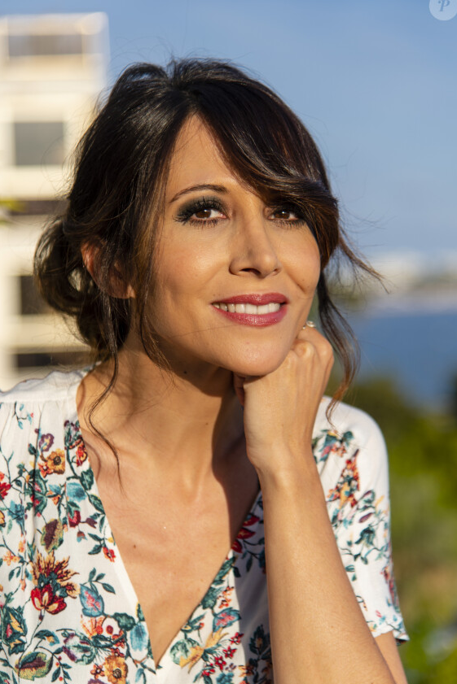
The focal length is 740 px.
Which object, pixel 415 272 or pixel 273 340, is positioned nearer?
pixel 273 340

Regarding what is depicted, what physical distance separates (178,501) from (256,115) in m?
1.25

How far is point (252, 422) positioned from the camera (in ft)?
7.35

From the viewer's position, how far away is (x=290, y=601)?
2033 millimetres

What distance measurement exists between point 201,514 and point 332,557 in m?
0.52

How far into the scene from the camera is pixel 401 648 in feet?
15.2

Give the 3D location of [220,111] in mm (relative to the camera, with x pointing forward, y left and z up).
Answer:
(2200, 24, 687)

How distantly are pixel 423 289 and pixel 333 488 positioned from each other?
6.86 meters

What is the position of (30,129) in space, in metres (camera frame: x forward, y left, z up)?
(24.97, 6.68, 7.17)

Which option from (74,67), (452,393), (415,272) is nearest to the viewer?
(415,272)

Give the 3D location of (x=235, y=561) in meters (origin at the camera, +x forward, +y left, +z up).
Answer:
(2.33, -0.02, -0.69)

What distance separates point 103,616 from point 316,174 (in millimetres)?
1484

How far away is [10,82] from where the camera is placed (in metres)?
25.4

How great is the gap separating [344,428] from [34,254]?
1353mm

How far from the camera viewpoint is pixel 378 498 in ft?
8.07

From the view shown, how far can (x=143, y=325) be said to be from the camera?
231 centimetres

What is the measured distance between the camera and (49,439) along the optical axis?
2.34 metres

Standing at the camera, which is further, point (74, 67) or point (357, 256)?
point (74, 67)

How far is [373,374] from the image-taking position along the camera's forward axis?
10561mm

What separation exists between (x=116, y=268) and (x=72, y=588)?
0.98m

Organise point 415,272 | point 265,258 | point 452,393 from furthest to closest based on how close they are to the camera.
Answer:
point 452,393 → point 415,272 → point 265,258

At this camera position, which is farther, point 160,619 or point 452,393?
point 452,393

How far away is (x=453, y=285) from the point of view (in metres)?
8.32
